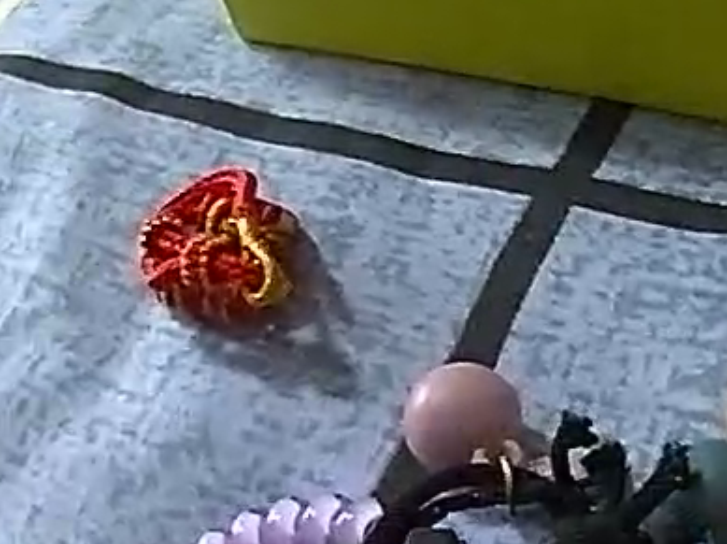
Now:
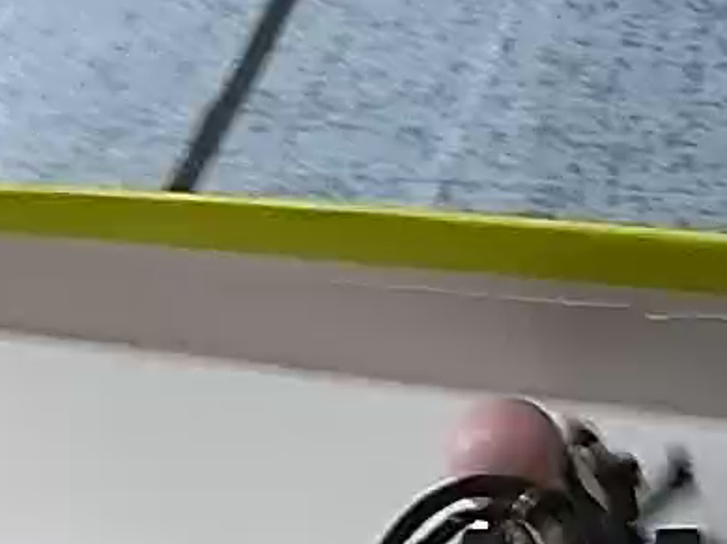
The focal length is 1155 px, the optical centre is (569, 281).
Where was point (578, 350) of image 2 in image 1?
out of view
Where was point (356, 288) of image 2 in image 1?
out of view
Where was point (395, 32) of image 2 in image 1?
out of view
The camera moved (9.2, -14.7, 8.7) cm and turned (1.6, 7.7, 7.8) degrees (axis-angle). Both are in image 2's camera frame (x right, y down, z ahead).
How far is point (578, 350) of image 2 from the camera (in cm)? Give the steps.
In image 1: out of view, so can't triangulate
Estimated depth ~ 15.2 cm
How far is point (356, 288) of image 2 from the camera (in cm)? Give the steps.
In image 1: out of view, so can't triangulate
Estimated depth ~ 15.5 cm
